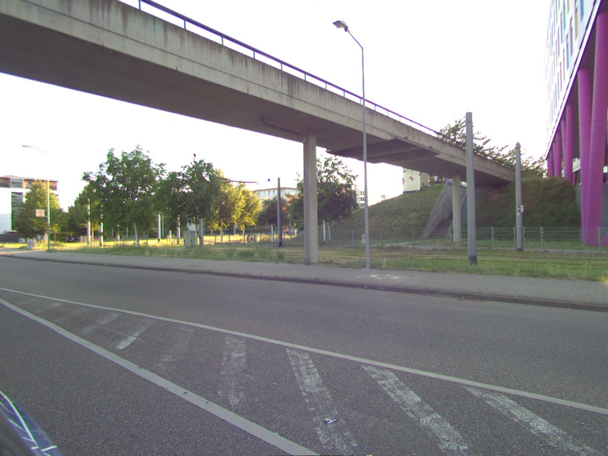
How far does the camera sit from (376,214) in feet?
146

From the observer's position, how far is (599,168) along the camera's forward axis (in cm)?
2136

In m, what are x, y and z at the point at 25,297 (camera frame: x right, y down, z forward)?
(-6.57, 1.60, 9.23)

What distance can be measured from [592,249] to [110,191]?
31.4m

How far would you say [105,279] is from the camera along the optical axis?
13274mm

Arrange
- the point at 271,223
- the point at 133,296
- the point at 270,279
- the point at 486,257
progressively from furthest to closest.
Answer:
1. the point at 271,223
2. the point at 486,257
3. the point at 270,279
4. the point at 133,296

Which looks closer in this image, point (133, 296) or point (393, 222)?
point (133, 296)

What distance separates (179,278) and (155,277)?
950 mm

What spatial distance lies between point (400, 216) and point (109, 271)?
1258 inches

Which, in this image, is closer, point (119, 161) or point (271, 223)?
point (119, 161)

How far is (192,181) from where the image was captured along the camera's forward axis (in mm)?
23972

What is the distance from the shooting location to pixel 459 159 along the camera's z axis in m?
27.0

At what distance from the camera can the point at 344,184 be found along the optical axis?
37297 millimetres

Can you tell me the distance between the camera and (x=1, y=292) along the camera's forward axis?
1019cm

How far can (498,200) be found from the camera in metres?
36.0

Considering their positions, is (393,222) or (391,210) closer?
(393,222)

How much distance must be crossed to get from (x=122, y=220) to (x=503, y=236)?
30852 millimetres

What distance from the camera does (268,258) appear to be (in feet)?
69.1

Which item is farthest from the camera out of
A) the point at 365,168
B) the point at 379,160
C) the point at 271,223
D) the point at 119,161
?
the point at 271,223

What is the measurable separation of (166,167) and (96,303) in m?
25.3

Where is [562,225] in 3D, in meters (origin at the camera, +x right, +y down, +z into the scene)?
(20.67, -0.16, 29.54)

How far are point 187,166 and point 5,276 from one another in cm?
1173

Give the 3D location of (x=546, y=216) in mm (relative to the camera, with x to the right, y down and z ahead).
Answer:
(20100, -928, 30665)
